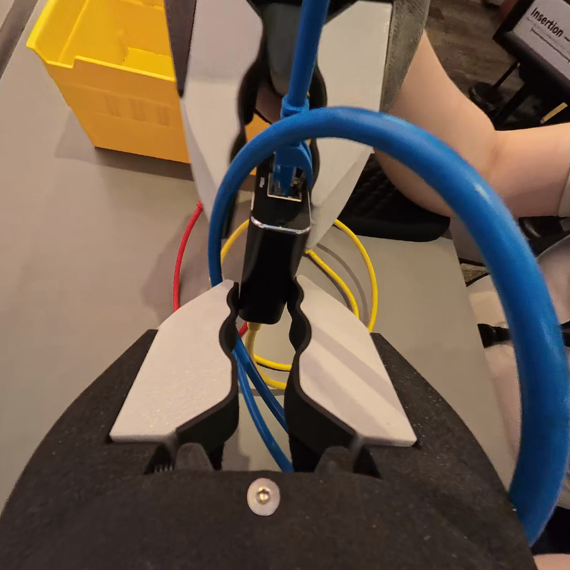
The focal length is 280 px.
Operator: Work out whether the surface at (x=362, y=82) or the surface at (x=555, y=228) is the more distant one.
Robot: The surface at (x=555, y=228).
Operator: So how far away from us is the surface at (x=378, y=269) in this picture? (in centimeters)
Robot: 35.2 cm.
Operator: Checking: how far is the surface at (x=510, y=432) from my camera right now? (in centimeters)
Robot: 36.5 cm.
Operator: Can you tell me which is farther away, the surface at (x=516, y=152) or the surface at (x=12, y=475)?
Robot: The surface at (x=516, y=152).
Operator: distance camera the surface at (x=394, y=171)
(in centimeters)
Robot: 34.7 cm.
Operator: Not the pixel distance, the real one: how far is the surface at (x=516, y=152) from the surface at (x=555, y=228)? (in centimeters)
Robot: 175.6 cm.
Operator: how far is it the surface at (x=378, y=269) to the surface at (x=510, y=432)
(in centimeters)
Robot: 26.8 cm.
